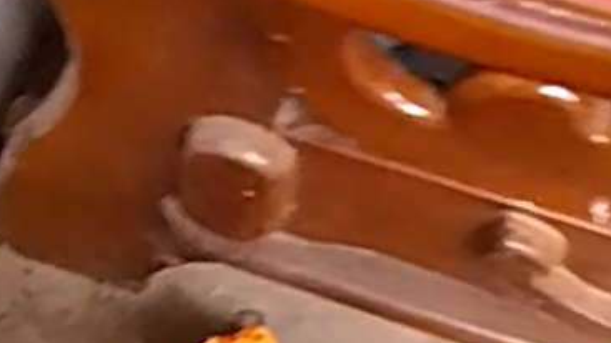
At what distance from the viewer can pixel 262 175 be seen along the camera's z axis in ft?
1.793

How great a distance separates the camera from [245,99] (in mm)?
516

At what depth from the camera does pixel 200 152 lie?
54.9 centimetres

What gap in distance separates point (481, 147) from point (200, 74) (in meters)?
0.133

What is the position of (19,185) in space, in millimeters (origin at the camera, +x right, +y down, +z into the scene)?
(-183, 9, 687)

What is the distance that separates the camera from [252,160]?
0.541 m

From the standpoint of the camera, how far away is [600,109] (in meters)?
0.448

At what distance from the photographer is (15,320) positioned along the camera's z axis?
2.576 feet

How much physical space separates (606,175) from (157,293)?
415 millimetres

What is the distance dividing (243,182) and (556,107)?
17.1 centimetres

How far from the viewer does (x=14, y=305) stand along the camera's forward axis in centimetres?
78.8

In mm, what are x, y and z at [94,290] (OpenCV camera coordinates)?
(-157, 88, 798)

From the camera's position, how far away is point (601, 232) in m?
0.557

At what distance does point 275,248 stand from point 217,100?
13.0cm

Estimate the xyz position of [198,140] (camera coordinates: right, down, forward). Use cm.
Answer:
(-5.3, -1.5, 54.4)

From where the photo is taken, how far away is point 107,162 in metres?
0.637
